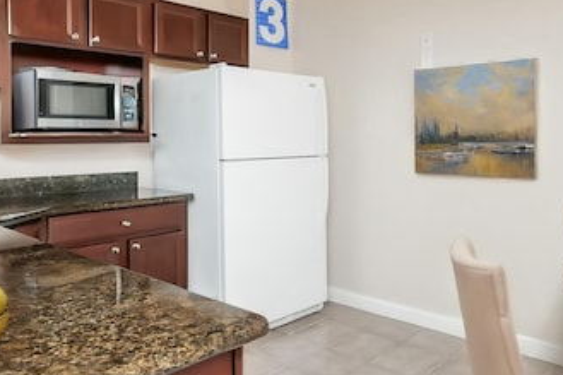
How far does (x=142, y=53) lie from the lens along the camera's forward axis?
3.51 m

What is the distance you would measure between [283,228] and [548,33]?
2.07m

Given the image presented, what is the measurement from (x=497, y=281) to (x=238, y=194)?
2134 mm

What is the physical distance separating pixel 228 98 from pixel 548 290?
2228mm

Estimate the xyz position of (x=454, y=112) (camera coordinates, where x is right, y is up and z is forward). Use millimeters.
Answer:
(1119, 487, 3251)

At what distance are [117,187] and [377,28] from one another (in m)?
2.14

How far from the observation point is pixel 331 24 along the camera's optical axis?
3951 mm

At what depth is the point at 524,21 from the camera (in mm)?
2917

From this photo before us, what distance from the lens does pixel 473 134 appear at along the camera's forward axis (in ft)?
10.5

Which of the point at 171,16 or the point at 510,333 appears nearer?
the point at 510,333

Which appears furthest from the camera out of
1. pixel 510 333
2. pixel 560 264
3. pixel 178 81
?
pixel 178 81

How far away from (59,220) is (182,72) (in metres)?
1.44

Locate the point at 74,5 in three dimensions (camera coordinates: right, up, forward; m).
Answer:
(-1.22, 1.09, 3.19)

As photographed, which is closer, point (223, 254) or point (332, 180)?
point (223, 254)

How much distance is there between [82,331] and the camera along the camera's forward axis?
3.52 ft

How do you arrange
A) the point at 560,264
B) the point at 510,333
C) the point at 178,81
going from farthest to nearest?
the point at 178,81 > the point at 560,264 > the point at 510,333

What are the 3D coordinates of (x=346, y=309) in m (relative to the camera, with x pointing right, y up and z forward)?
(0.51, -0.90, 4.02)

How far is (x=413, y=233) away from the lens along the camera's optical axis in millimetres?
3616

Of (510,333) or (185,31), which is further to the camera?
(185,31)

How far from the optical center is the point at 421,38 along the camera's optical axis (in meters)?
3.41

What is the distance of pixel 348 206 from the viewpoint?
4.00m

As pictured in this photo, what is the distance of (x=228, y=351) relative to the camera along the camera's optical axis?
1032mm

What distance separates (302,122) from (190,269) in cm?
123
